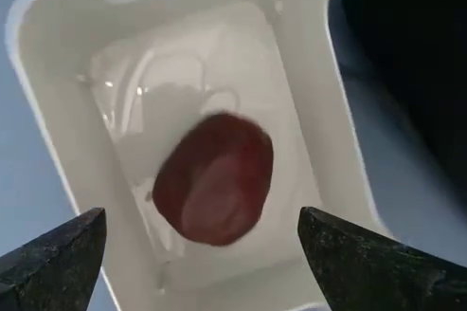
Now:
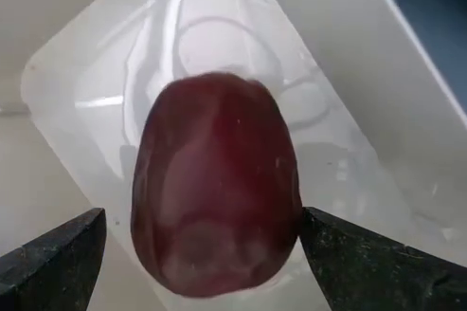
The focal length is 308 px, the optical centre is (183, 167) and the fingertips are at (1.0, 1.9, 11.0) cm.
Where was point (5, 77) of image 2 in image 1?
[83, 57]
